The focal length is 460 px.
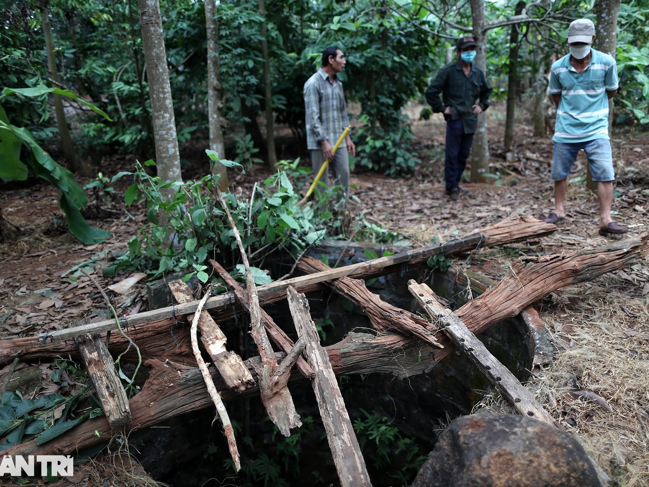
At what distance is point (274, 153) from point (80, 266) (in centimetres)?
405

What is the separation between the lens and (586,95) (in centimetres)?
393

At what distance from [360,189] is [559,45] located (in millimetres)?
3387

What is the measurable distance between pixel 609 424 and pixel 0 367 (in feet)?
11.5

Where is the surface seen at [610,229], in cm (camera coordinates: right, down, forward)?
(254, -12, 399)

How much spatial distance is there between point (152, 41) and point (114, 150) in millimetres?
4794

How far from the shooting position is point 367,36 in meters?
7.30

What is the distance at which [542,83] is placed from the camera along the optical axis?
7889 mm

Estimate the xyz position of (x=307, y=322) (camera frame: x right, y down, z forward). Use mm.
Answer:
(-105, 488, 2808)

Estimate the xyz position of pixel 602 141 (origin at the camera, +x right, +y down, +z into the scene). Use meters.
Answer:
(2.46, -0.90, 3.97)

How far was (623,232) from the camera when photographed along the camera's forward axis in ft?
13.0

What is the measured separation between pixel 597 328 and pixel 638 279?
0.78 metres

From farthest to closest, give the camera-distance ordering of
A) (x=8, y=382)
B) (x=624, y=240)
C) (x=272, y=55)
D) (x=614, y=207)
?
(x=272, y=55), (x=614, y=207), (x=624, y=240), (x=8, y=382)

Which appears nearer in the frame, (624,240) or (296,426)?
(296,426)

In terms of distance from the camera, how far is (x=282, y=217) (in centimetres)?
362

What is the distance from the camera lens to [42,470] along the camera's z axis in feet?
7.44

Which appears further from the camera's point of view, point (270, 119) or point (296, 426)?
point (270, 119)

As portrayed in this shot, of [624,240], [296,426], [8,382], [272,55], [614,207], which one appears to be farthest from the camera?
[272,55]

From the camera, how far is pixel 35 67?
564 cm

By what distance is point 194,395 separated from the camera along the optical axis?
2.59 meters

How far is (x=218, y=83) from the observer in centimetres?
609

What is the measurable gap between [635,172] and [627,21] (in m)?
1.75

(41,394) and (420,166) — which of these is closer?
(41,394)
